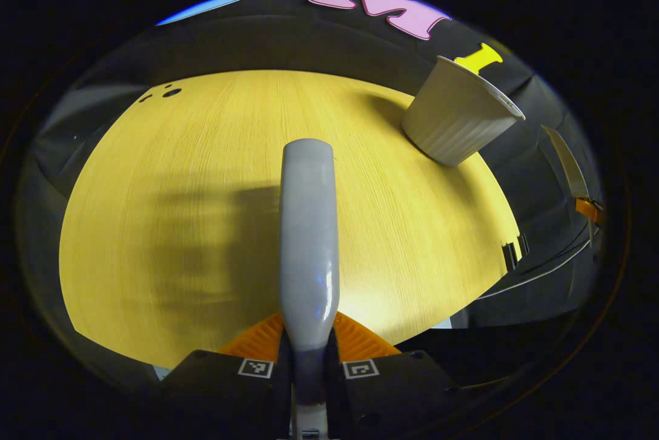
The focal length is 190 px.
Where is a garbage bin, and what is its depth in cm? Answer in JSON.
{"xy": [456, 116], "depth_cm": 19.8}
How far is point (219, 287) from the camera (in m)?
0.172
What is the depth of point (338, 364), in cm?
6.6
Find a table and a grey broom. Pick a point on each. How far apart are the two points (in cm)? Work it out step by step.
Table: at (194, 183), depth ≈ 20.5 cm
Grey broom: at (309, 232), depth ≈ 10.0 cm
Gap in the image plane ≈ 15.2 cm
Depth gap = 20.5 - 10.0 = 10.5 cm
Straight-line distance = sqrt(gap in the image plane^2 + depth gap^2) = sqrt(15.2^2 + 10.5^2) = 18.5 cm
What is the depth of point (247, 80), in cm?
30.5
